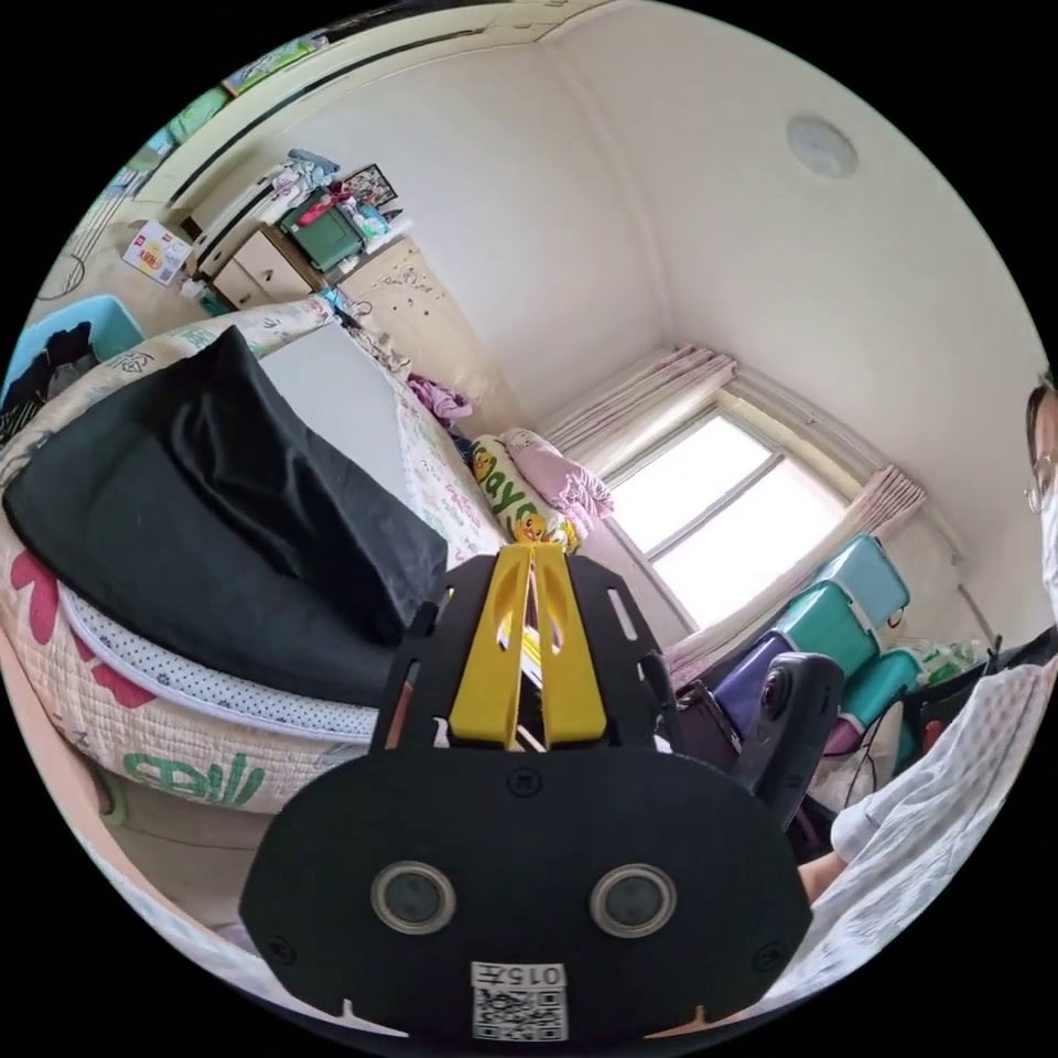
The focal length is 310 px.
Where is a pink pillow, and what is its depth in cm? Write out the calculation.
Location: (560, 483)
Endpoints: (537, 493), (571, 461)
Span in the image = √((571 - 537)² + (493 - 461)²) = 47 px
Actual span ≈ 23.5 cm
Depth = focal length · actual span / span in the image = 310 · 23.5 / 47 = 155.0 cm
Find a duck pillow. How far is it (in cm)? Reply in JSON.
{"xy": [516, 505], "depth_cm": 156.2}
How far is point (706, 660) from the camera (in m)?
1.216
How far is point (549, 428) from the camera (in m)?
2.594
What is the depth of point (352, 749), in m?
0.230
